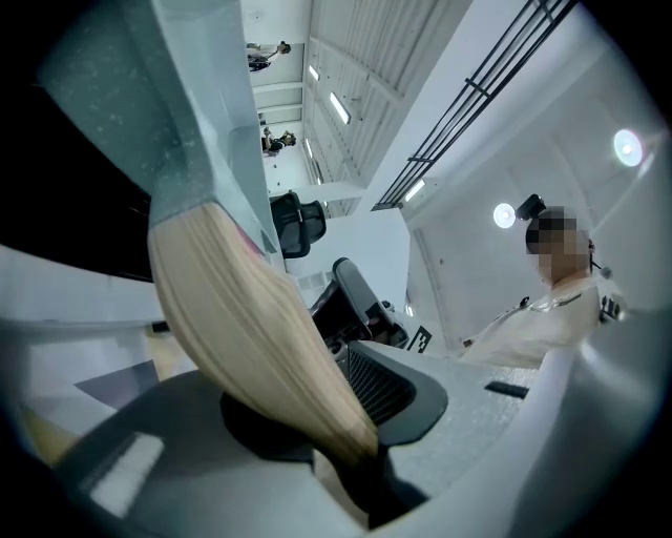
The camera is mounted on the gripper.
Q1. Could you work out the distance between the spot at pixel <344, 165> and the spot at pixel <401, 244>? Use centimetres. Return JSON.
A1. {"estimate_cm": 221.0}

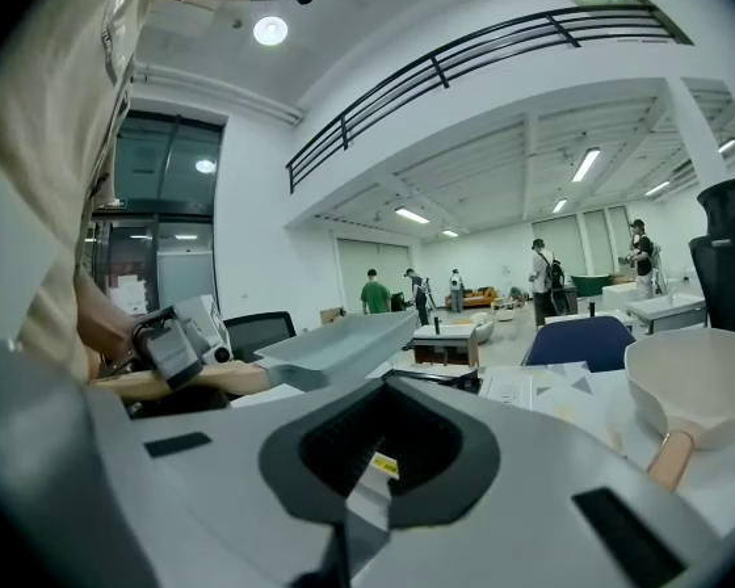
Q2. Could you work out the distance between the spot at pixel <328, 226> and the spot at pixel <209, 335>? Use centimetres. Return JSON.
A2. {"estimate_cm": 401.5}

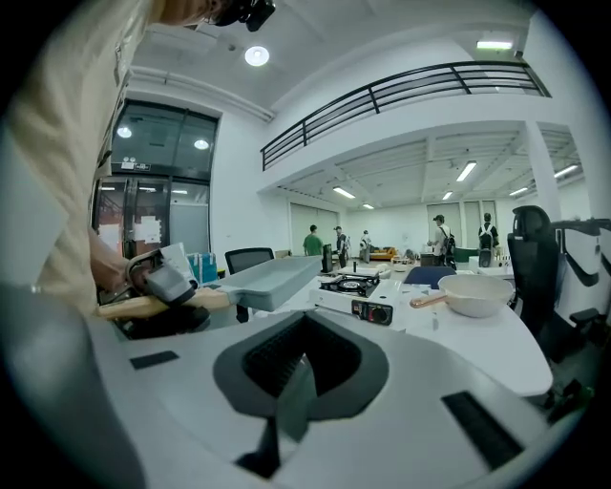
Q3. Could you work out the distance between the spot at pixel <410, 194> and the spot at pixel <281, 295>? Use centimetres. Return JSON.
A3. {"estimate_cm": 589.6}

